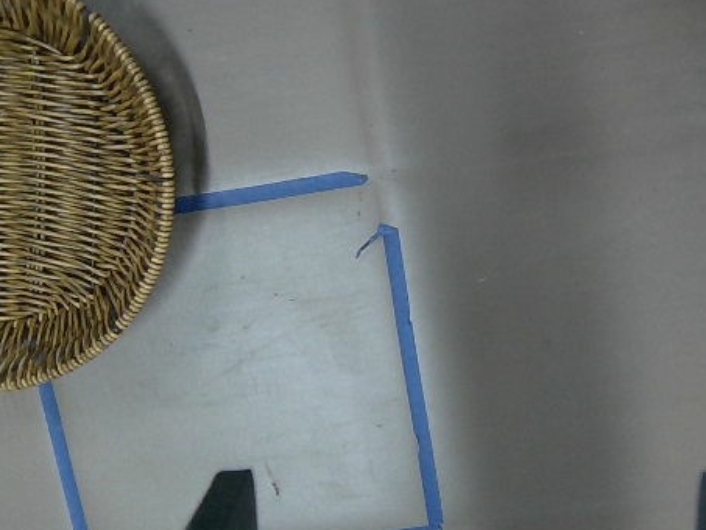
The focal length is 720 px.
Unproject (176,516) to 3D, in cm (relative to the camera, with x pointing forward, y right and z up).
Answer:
(48.8, -11.6, -16.6)

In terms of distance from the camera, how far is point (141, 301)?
0.425 m

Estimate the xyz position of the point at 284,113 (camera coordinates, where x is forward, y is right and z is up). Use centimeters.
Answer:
(43.3, -4.1, 9.1)

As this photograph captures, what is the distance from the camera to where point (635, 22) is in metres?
0.403

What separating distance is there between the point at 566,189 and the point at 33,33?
32.6 centimetres

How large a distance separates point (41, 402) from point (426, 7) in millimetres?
348

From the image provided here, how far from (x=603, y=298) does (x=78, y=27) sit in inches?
13.48

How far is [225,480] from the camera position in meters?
0.144

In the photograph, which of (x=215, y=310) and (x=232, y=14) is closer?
(x=232, y=14)

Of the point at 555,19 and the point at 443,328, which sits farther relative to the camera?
the point at 443,328

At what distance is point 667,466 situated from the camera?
448mm

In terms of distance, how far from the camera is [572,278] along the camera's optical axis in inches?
17.06

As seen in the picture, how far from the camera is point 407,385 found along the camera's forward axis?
456 mm

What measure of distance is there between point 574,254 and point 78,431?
0.336m

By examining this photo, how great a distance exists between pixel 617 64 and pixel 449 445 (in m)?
0.255

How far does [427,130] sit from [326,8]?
9.2cm

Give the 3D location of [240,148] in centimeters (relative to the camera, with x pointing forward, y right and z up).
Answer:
(44.0, -6.7, 7.0)

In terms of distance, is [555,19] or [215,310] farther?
[215,310]

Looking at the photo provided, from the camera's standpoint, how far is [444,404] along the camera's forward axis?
456 millimetres

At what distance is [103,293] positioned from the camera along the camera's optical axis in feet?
1.501

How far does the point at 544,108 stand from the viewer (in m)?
0.417
